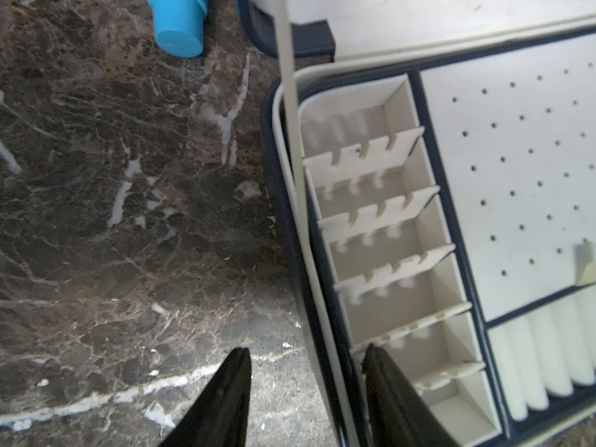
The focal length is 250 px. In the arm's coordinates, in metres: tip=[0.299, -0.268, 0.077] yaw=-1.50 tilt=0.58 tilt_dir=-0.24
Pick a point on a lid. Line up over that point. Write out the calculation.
Lid: at (341, 28)
Spot straight below the gripper: (306, 358)
Error right in the image ~ 0.011 m
Error up in the image ~ 0.116 m
Image right, in the arm's axes = (cos(yaw), sin(yaw)) = (cos(-1.50), sin(-1.50)) = (0.071, -0.997)
Image up, in the arm's axes = (-sin(yaw), cos(yaw)) = (0.997, 0.071)
Move = error right * image right + error up * image up = 0.011 * (0.071, -0.997) + 0.116 * (0.997, 0.071) = (0.116, -0.003) m
New position = tip + move = (0.299, -0.268) + (0.116, -0.003) = (0.415, -0.271) m
Distance to move = sqrt(0.116**2 + (-0.003)**2) = 0.116 m
Lined up already (within 0.02 m)? 0.116 >= 0.02, so no
